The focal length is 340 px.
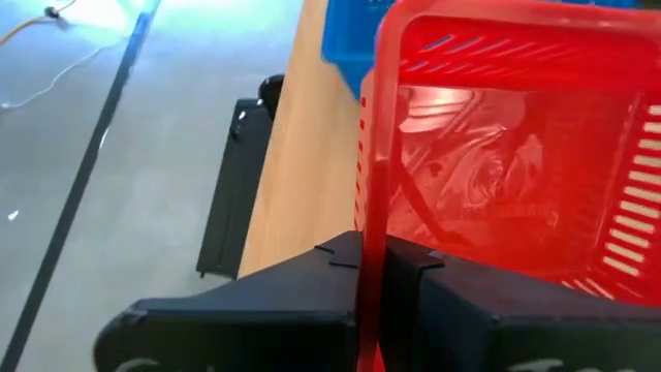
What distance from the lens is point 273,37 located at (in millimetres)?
1608

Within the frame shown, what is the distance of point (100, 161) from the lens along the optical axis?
1.491 metres

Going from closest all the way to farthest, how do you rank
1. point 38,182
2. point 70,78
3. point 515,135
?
point 515,135, point 38,182, point 70,78

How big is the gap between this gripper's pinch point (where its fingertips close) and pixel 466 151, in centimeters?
7.5

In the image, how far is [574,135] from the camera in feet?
0.499

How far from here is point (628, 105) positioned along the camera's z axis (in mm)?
150

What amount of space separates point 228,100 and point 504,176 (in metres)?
1.510

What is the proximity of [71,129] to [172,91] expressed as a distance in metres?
0.526

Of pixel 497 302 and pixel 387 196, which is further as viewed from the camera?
pixel 387 196

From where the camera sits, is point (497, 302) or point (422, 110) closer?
point (497, 302)

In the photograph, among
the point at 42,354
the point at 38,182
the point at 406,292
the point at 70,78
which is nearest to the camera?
the point at 406,292

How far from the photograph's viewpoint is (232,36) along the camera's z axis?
5.437 feet

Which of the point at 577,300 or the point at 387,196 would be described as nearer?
the point at 577,300

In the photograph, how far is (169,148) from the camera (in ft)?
4.785

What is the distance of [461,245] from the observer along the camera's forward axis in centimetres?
15.8

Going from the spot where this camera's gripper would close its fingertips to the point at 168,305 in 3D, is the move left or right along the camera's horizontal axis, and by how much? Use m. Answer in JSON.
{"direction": "left", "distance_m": 0.028}

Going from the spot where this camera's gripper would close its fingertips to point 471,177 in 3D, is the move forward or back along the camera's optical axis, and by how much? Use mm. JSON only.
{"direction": "forward", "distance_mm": 44}

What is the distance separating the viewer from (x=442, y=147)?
0.150m

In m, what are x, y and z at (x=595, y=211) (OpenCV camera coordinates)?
(0.126, 0.011, 0.159)

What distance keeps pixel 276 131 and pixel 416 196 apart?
0.125 m

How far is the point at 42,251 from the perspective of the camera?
1.358 m

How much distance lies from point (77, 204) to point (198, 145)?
22.73 inches

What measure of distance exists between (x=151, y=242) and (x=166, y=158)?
0.368 m

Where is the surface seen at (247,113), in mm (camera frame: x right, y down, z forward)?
(-229, -203, 890)

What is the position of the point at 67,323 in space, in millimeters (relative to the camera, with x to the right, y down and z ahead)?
(-987, 500, 1228)

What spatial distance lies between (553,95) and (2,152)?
2231 mm

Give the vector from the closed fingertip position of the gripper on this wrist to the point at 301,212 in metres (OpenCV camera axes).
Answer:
(-0.030, -0.005, 0.102)
